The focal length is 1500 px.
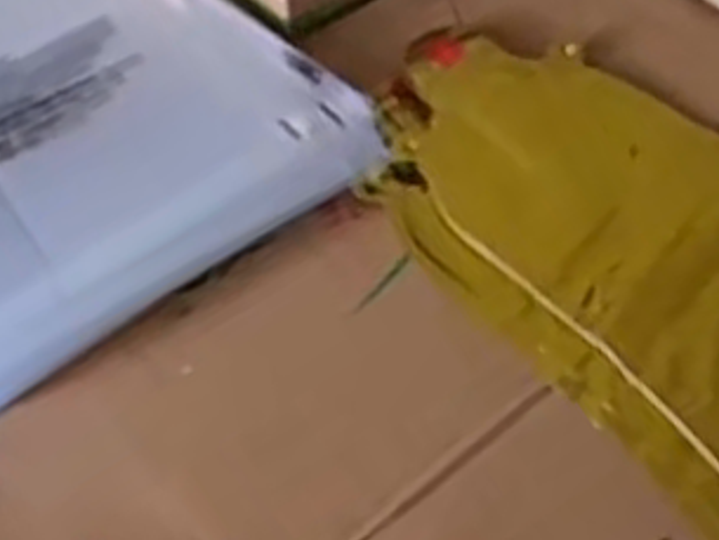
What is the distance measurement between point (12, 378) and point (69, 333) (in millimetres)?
27

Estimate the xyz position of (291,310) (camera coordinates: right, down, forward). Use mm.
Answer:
(-26, 16, 610)

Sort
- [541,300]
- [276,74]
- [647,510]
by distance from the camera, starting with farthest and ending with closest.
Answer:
[276,74], [541,300], [647,510]

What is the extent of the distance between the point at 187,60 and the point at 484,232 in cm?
15.9

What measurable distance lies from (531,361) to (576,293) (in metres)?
0.04

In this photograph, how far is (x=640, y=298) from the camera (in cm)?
59.3

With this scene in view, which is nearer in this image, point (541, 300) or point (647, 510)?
point (647, 510)

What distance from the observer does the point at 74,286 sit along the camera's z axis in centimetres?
60.7

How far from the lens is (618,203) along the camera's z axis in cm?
62.2

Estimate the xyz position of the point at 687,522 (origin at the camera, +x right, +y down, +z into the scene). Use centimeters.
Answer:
(11.9, 9.2, 53.5)

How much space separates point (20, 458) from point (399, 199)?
189 mm

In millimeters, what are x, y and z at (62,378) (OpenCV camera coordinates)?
(-112, 42, 594)

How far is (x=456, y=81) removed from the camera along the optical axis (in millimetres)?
675

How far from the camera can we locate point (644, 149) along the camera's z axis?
640mm

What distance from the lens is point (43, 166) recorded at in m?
0.65

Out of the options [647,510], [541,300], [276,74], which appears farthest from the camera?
[276,74]

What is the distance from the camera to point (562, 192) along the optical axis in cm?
63.3

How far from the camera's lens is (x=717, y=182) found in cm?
62.0

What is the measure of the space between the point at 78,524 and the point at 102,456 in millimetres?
28

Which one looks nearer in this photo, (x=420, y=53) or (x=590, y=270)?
(x=590, y=270)

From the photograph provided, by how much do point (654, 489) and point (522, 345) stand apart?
0.08 m

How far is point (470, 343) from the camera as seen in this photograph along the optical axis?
0.60 meters

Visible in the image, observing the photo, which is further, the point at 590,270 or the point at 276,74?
the point at 276,74
